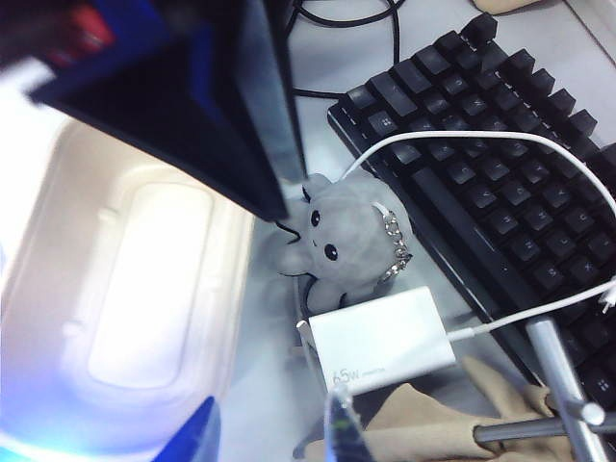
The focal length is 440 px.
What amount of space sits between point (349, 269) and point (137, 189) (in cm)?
14.9

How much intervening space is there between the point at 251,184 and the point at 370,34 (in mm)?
252

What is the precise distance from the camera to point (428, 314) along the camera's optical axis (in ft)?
0.752

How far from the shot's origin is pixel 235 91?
0.129 metres

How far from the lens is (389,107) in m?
0.284

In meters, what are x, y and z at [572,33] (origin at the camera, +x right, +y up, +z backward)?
(0.216, 0.164, -0.366)

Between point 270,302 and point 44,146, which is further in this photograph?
point 44,146

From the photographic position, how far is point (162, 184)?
11.08 inches

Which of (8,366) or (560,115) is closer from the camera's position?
(8,366)

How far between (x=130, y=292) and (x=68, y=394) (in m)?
0.060

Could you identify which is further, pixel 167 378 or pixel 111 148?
pixel 111 148

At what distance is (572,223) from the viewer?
0.840ft

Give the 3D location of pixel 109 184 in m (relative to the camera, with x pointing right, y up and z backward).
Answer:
(-0.127, 0.028, -0.274)

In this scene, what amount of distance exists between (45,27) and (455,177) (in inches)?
8.85

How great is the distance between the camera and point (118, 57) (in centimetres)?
10.2

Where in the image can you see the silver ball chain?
[397,248]

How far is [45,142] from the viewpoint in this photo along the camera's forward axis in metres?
0.290

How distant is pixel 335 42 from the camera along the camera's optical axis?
0.342 meters
